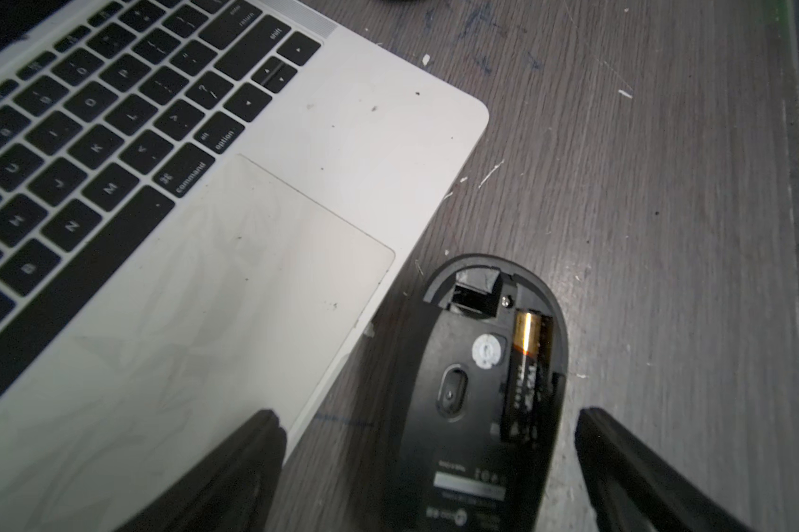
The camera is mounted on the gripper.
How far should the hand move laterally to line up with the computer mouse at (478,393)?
Just about 1.7 centimetres right.
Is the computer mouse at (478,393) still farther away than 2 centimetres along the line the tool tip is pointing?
No
